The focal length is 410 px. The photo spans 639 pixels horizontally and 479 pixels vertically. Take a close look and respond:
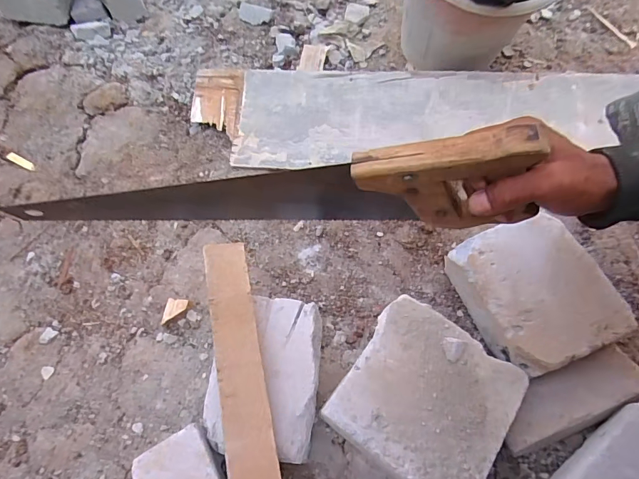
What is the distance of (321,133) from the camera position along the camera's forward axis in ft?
2.448

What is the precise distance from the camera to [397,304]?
56.0 cm

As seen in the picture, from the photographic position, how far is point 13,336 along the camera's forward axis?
635 mm

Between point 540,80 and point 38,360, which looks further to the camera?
point 540,80

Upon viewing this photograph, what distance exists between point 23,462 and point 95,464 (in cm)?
10.4

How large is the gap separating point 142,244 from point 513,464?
0.652 m

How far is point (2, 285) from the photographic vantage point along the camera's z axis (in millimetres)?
680

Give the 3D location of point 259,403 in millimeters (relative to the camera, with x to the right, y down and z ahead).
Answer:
(-69, 188, 466)

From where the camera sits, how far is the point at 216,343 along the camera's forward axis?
0.485 m

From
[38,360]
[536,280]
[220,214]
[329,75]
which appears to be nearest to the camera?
[220,214]

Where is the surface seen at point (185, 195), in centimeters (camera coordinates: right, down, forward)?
(-12.3, -4.0, 37.2)

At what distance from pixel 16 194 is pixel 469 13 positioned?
2.762 ft

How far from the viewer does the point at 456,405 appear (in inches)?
19.71

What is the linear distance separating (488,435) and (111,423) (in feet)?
1.639

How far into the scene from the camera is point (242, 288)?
51.9 centimetres

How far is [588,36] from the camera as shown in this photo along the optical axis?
90.7 centimetres

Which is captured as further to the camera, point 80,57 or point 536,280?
point 80,57

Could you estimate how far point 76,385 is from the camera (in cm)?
59.6

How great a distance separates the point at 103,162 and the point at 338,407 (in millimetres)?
608

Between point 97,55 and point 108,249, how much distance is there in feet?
1.499

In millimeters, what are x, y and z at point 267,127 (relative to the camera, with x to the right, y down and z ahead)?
(-99, -209, 761)

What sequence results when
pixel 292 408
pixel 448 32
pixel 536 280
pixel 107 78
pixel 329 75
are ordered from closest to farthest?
pixel 292 408 < pixel 536 280 < pixel 448 32 < pixel 329 75 < pixel 107 78

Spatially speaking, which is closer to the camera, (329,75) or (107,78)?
(329,75)
